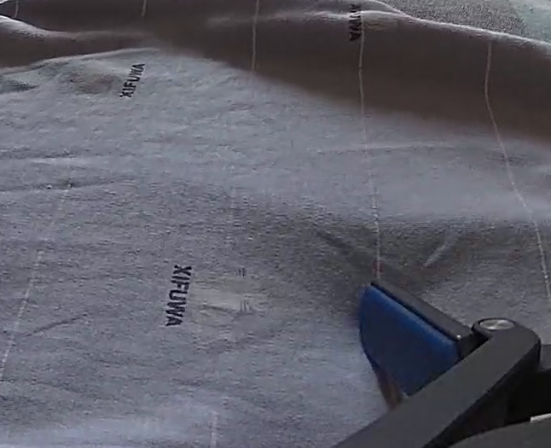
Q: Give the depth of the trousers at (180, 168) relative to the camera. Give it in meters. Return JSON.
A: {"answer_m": 0.184}
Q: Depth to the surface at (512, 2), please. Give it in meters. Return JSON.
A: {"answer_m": 0.289}
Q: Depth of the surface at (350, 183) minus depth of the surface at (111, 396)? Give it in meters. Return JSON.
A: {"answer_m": 0.053}
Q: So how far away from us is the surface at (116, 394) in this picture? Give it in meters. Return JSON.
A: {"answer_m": 0.134}
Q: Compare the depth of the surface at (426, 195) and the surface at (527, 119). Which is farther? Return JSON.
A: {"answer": "surface at (527, 119)"}
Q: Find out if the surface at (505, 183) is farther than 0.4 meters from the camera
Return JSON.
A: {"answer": false}
